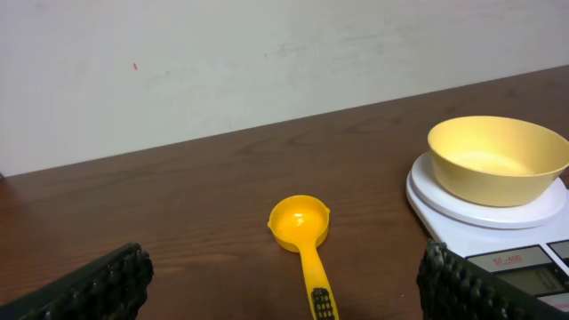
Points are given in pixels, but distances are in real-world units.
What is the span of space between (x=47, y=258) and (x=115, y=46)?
358mm

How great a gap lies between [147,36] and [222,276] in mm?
440

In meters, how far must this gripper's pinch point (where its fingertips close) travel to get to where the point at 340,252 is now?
0.222

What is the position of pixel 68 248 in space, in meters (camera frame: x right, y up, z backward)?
(-0.285, -0.115, -0.374)

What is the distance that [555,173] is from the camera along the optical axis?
0.778 feet

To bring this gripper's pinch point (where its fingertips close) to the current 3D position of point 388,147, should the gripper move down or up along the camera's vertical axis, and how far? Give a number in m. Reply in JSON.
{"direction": "up", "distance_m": 0.055}

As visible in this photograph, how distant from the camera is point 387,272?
10.66 inches

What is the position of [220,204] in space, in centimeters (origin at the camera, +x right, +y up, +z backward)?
(-9.3, -6.1, -40.4)

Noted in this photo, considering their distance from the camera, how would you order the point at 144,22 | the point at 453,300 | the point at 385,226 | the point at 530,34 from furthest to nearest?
the point at 530,34 → the point at 144,22 → the point at 385,226 → the point at 453,300

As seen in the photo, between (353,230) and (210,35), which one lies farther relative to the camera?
(210,35)

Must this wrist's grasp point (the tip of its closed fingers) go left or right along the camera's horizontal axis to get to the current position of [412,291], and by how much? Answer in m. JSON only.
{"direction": "right", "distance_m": 0.111}

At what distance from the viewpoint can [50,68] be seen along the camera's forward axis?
1.687 feet

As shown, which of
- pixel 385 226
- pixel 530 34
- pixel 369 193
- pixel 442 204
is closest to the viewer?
pixel 442 204

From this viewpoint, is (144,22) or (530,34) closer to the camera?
(144,22)

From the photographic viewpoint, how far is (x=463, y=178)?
265 mm

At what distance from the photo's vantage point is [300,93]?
595 millimetres

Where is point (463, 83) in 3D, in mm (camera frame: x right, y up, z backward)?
(393, 172, -636)

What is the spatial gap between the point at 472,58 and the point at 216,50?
1.745ft

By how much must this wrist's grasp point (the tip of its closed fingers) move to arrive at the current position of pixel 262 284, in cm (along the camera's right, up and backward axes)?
(-2.3, -8.8, -18.6)

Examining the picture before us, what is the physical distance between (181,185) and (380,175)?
0.304m

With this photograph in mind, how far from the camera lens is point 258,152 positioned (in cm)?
51.6

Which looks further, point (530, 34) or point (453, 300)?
point (530, 34)

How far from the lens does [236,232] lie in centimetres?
35.1

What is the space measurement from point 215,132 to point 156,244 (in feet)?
1.002

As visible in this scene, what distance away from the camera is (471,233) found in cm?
26.7

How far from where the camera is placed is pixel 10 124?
55.2cm

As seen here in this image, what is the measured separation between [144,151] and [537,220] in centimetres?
63.2
